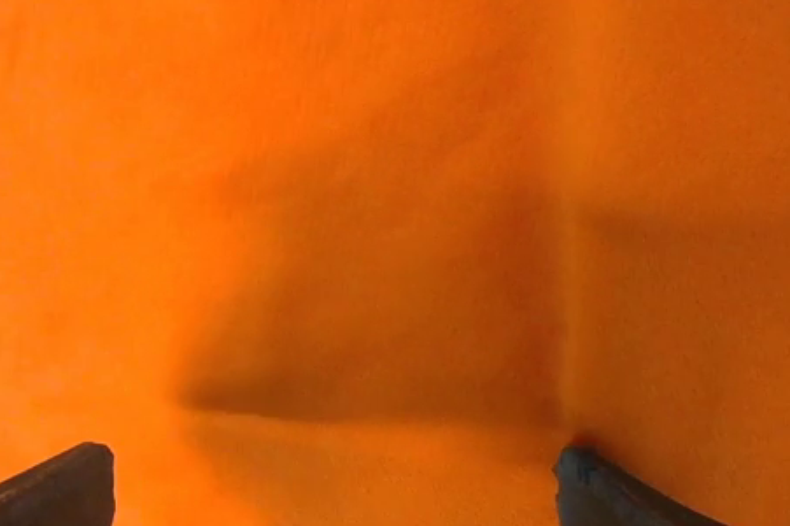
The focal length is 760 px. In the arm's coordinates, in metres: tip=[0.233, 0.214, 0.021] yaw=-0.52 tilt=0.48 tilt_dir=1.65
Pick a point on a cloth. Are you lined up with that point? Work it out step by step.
Cloth: at (324, 223)
Going straight down, the gripper lands at: (350, 431)
Error right in the picture ≈ -0.003 m
Error up in the picture ≈ 0.044 m
Picture right, in the arm's axes = (cos(yaw), sin(yaw)) = (cos(-0.52), sin(-0.52)) = (0.868, -0.497)
Picture up, in the arm's axes = (-sin(yaw), cos(yaw)) = (0.497, 0.868)
Move = error right × picture right + error up × picture up = -0.003 × (0.868, -0.497) + 0.044 × (0.497, 0.868) = (0.019, 0.040) m
Goal = tip + move = (0.233, 0.214) + (0.019, 0.040) = (0.252, 0.254) m
Distance to move = √(0.019² + 0.040²) = 0.044 m
Lined up (within 0.02 m)? 0.044 ≥ 0.02, so no
